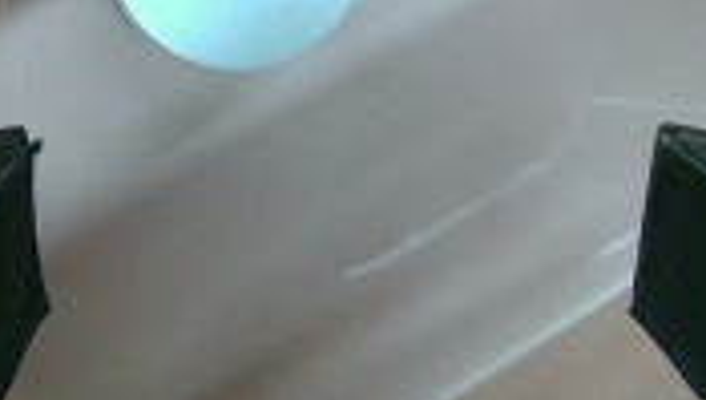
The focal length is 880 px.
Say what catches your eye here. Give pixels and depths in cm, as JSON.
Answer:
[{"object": "box", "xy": [530, 143], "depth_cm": 21.0}]

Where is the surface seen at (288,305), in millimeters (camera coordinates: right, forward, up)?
(-15, 201, -23)

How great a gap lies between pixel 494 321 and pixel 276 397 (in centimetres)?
5.5

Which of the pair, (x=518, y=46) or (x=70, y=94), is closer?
(x=70, y=94)

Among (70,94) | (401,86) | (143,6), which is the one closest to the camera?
(143,6)

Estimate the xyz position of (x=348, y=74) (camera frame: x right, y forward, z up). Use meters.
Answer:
(-0.001, 0.195, 0.028)

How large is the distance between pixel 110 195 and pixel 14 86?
3.1cm

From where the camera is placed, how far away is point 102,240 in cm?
18.6

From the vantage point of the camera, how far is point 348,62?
0.194m

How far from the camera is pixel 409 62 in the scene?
0.650ft

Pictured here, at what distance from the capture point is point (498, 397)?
0.213 m

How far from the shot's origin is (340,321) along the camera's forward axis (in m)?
0.206

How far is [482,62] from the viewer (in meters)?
0.203

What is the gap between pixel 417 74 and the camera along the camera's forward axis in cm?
19.9

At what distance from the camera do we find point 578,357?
213 millimetres

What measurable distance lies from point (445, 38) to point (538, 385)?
0.270ft

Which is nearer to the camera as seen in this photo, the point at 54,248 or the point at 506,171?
the point at 54,248

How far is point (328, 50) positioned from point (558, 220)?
7.0 cm
